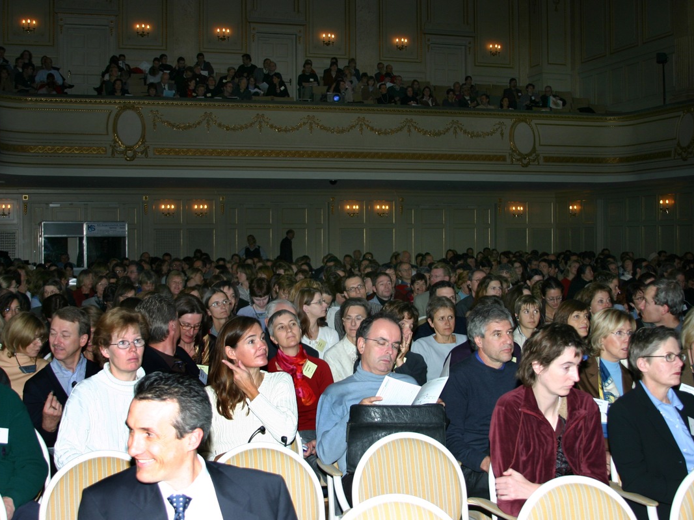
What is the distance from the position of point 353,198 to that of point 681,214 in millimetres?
7924

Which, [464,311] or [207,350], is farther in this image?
[464,311]

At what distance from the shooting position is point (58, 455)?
3.12 meters

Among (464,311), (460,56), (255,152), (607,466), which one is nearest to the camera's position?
(607,466)

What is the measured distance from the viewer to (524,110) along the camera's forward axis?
51.3 ft

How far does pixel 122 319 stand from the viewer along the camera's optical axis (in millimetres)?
3390

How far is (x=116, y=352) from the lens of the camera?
331 cm

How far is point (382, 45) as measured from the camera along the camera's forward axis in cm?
1970

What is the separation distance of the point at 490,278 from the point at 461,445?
3.29m

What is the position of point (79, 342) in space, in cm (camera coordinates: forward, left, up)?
(409, 156, -48)

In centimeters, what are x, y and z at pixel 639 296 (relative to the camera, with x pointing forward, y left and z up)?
(611, -255, -32)

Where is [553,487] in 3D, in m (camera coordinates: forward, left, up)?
(2.68, -0.79, -0.87)

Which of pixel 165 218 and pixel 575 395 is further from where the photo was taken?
pixel 165 218

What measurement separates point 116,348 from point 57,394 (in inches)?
32.7

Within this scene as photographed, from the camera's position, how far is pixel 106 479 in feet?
6.85

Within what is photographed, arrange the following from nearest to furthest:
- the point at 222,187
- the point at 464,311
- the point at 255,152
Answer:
the point at 464,311, the point at 255,152, the point at 222,187

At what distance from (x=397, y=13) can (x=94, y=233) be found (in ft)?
33.5

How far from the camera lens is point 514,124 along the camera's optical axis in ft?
51.1

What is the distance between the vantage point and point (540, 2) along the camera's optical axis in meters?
19.8

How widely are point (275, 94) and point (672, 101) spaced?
9622 millimetres

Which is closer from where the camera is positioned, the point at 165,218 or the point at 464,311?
the point at 464,311

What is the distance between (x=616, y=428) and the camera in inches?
126

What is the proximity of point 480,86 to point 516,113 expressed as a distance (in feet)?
13.0
